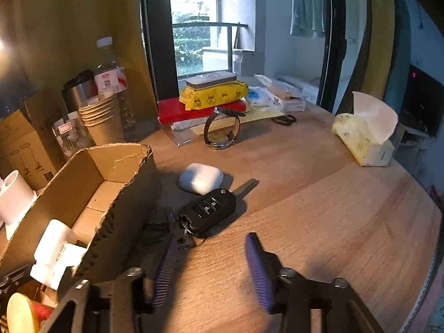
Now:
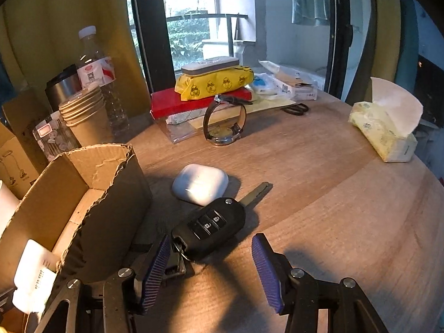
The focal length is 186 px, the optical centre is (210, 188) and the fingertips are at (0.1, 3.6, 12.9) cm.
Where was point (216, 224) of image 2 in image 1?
[213, 207]
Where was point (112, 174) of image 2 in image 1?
[133, 168]
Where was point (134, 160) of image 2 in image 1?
[151, 157]
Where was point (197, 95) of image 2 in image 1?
[199, 106]
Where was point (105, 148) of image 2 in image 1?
[126, 146]
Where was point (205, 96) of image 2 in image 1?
[206, 106]
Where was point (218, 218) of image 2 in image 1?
[215, 203]
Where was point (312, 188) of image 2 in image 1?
[291, 185]
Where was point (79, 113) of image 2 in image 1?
[98, 116]
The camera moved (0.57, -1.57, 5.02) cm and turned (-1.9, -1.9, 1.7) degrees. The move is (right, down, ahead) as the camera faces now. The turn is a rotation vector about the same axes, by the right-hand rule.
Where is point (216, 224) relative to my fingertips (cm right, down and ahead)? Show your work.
Same point in image 1: (213, 207)
Lens distortion: small
With the camera's turn undone = (213, 207) rotated by (1.9, 1.9, -1.7) degrees = (220, 201)
Parallax in y = 201 - 224 = -23 px
Pixels from centre = 201 - 188 = 13 px
Depth = (focal length × move down - pixels from centre × move ahead) / parallax = (186 × (-1.57) - 13 × 5.02) / (-23) = (-292.02 - 65.26) / (-23) = -357.28 / (-23) = 15.5 cm
Right of the camera = (x - centre x) × depth / focal length = (216 - 210) × 15.5 / 186 = 0.5 cm
Down from the camera = (y - centre y) × depth / focal length = (224 - 188) × 15.5 / 186 = 3.0 cm
From the fingertips = (right, down, depth) - fingertips = (0.5, 3.0, 15.5) - (0.1, 3.6, 12.9) = (0.4, -0.6, 2.6) cm
Between the fingers? no
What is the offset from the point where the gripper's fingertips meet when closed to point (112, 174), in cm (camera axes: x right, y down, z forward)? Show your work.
Same point in image 1: (133, 168)
Lens distortion: too large to triangulate
Depth by eye ≈ 18.3 cm
Right of the camera ≈ -10.8 cm
Down from the camera ≈ -1.5 cm
From the fingertips = (right, down, depth) - fingertips = (-10.8, -1.5, 18.3) - (0.1, 3.6, 12.9) = (-10.9, -5.1, 5.4) cm
Between the fingers? no
